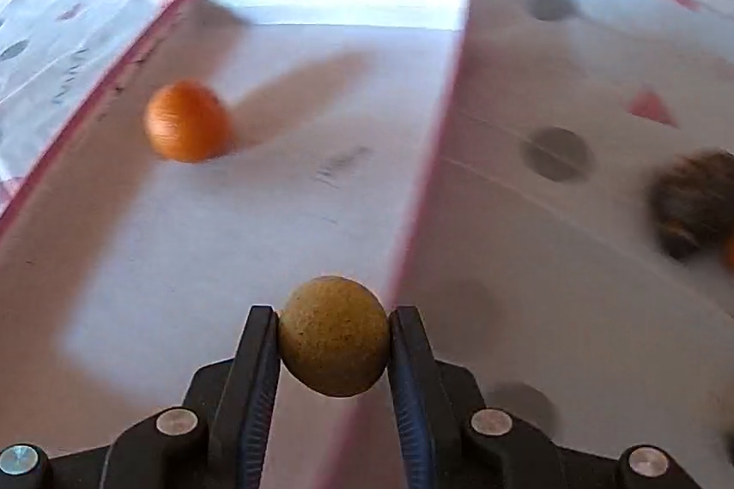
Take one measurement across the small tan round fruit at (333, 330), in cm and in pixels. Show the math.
Actual span ~ 2.7 cm
Edge pixels: (332, 275), (336, 397)
Span in the image = sqrt((336 - 332)**2 + (397 - 275)**2) = 122 px
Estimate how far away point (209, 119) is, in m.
0.23
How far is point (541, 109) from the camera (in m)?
0.23
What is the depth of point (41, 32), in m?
0.42
